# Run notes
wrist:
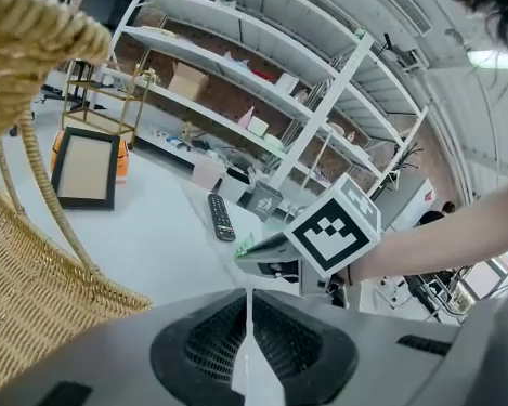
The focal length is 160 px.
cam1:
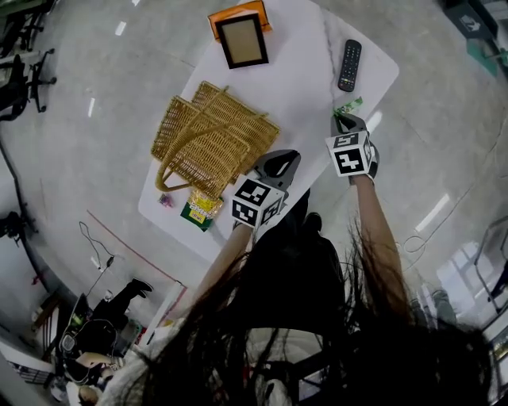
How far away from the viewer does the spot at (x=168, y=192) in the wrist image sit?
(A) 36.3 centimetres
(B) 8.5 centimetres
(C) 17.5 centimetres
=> A
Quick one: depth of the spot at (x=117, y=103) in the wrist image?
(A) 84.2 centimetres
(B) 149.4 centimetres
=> B
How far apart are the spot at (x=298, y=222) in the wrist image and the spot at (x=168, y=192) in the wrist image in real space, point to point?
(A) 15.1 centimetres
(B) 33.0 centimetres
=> B
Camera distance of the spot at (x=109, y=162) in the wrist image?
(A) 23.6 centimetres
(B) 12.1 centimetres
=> A
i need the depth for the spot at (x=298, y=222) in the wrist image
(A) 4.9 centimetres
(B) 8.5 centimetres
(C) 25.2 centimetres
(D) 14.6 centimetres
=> D
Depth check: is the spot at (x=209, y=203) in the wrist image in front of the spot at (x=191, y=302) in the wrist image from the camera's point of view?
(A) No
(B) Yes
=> A
